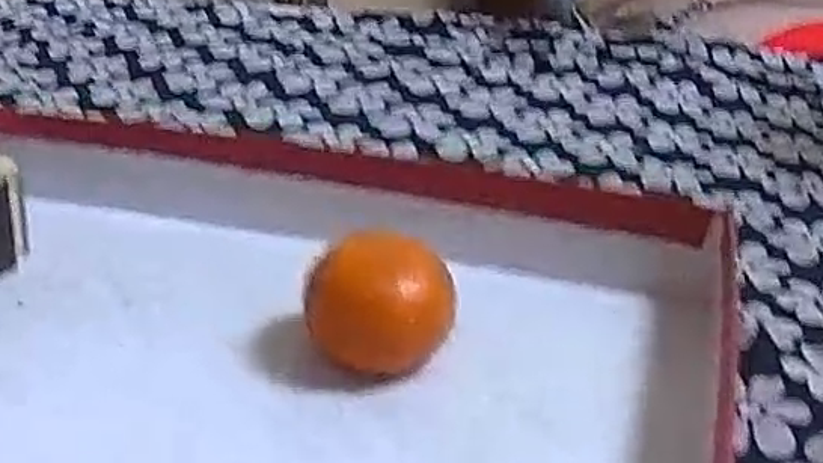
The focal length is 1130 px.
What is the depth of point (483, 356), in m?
0.331
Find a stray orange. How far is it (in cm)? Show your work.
Location: (382, 293)
Edges: (305, 303), (454, 303)
Size in pixels = 454 − 305 = 149 px
Physical size ≈ 4.1 cm
Depth = focal length × physical size ÷ size in pixels = 1130 × 4.1 ÷ 149 = 31.1 cm
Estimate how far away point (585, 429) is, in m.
0.301
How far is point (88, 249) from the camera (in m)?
0.383
